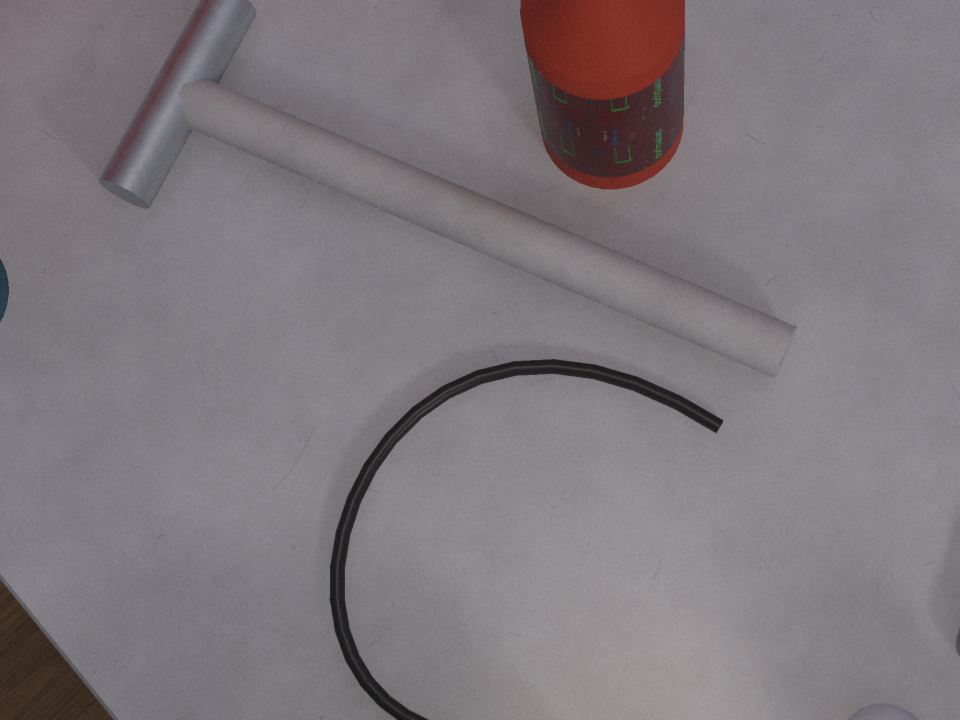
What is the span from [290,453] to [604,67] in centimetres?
23.1

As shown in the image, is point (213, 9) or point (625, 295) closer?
point (625, 295)

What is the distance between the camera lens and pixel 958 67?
0.808 meters

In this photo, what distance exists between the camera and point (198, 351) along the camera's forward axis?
0.810m

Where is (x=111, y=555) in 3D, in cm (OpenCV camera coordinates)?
(-16.7, 8.8, 78.7)

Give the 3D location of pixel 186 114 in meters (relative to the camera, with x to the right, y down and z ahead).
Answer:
(-0.139, -0.116, 0.821)

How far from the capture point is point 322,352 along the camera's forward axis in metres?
0.803

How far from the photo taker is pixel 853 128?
31.72 inches

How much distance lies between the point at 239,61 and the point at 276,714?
31.5cm

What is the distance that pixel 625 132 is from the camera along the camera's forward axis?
74.8 centimetres

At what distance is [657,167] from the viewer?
0.803m

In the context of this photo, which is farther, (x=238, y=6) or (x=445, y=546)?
(x=238, y=6)

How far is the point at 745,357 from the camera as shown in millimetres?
761

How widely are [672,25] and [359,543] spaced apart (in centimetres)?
26.5

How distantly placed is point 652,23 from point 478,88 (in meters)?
0.159

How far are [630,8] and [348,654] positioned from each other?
30.0 centimetres

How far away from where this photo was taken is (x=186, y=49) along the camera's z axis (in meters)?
0.824

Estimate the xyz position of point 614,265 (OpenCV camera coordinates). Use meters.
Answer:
(0.060, -0.042, 0.773)

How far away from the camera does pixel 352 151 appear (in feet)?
2.633

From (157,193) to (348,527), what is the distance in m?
0.188
